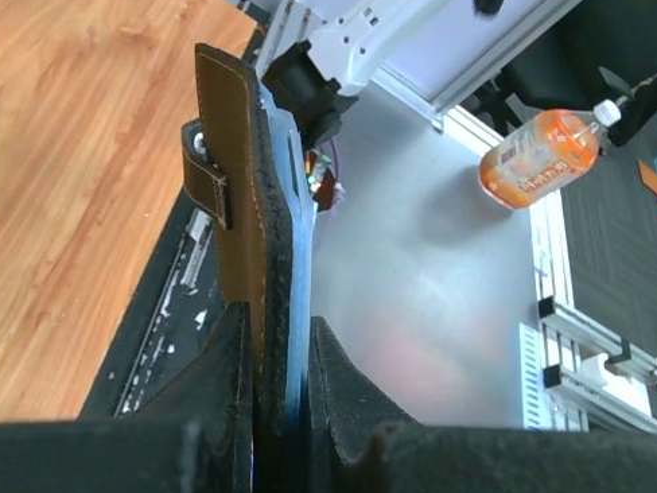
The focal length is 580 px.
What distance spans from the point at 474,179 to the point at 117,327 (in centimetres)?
62.1

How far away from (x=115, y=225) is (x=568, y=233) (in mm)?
2710

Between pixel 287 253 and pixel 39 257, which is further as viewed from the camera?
pixel 39 257

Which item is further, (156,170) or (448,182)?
(448,182)

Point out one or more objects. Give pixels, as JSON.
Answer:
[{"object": "card holder", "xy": [245, 175]}]

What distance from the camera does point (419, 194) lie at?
0.815m

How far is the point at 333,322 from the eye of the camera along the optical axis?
2.023ft

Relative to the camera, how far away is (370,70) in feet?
1.773

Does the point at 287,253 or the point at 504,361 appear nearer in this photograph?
the point at 287,253

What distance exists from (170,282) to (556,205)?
747 mm

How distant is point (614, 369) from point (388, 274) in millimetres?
419

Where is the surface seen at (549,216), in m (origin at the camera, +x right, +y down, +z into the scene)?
(0.370, -0.051, 1.002)

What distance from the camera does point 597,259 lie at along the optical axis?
2.927 meters

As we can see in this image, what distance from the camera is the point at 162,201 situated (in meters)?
0.559

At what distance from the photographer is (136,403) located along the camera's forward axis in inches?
18.08

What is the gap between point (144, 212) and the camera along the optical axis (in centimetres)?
54.1

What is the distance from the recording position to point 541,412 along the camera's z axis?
752 millimetres

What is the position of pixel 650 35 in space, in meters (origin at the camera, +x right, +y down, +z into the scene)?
(1.213, -0.796, 2.267)
